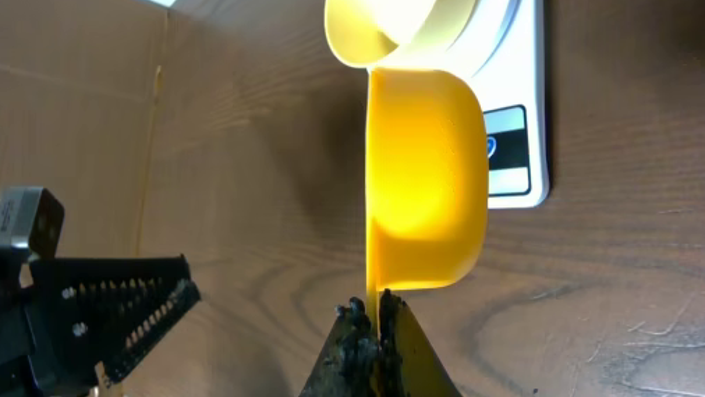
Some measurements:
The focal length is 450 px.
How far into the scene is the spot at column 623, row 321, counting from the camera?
About 235 millimeters
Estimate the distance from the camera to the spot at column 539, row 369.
About 267 millimeters
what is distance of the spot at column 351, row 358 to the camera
About 73 millimeters
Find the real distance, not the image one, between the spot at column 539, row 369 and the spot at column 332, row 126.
About 288 millimeters
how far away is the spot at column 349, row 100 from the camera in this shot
About 439 millimeters
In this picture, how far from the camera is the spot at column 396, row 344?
About 76 millimeters
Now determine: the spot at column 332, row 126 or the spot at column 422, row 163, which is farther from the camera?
The spot at column 332, row 126
